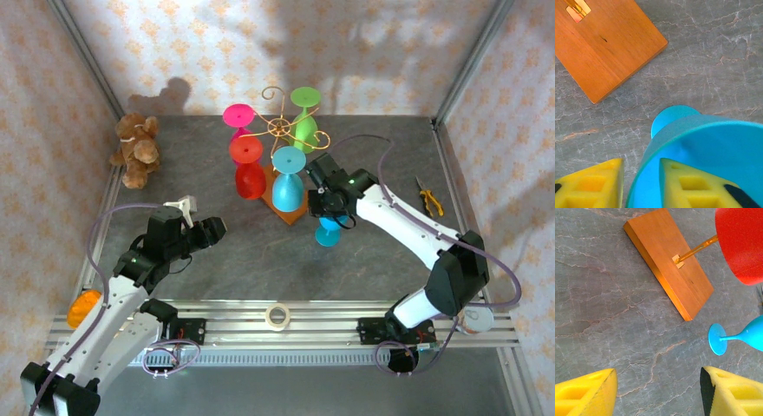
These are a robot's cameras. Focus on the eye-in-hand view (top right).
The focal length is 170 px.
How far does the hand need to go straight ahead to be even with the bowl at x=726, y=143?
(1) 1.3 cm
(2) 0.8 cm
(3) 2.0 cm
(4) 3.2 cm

4

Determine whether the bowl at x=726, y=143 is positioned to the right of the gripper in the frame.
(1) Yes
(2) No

1

